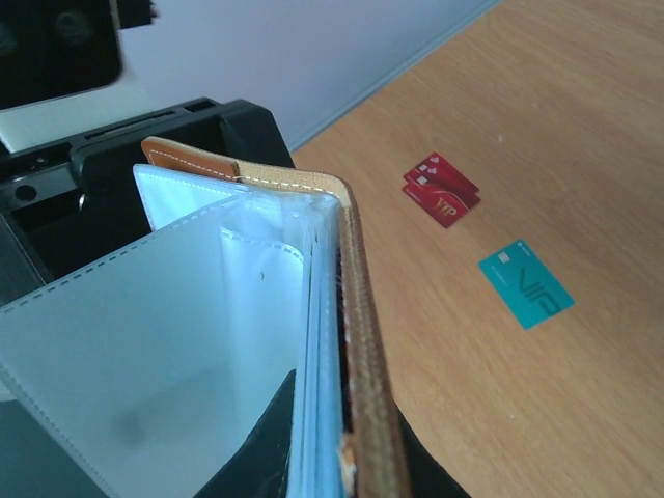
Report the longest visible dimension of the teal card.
Estimated 81mm.

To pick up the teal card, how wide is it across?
My estimate is 53mm.

